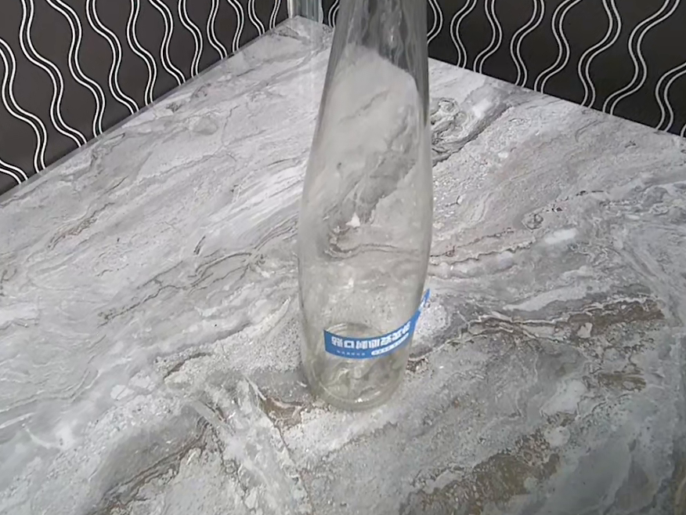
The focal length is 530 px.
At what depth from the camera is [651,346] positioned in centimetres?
41.9

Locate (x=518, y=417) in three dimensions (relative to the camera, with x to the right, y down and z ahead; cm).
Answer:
(11.6, 10.2, 37.6)

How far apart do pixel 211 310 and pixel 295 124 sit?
26.4cm

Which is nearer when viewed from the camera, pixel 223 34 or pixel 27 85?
pixel 27 85

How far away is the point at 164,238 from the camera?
47.9 centimetres

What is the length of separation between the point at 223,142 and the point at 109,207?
0.147 meters

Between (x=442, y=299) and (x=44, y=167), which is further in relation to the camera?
(x=44, y=167)

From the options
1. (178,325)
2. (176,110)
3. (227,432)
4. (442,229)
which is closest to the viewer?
(227,432)

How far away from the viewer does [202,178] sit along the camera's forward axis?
1.770ft

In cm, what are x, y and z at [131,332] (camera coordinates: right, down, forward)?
(-17.5, 5.7, 40.7)

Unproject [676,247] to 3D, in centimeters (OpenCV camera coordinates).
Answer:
(27.6, -0.7, 49.0)

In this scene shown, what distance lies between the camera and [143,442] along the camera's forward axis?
1.138ft

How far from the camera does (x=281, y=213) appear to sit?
0.506 meters

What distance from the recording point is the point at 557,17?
25.74 inches

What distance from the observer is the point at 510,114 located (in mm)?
626

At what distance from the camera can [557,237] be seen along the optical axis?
0.494 meters

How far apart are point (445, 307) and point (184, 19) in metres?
0.495

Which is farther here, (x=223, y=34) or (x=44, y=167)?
(x=223, y=34)

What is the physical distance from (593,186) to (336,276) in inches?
14.18

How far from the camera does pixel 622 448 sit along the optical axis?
366 millimetres

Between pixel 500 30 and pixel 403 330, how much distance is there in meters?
0.519

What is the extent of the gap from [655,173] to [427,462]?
375 mm

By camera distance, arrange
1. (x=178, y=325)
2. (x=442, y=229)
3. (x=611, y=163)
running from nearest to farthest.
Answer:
(x=178, y=325) < (x=442, y=229) < (x=611, y=163)
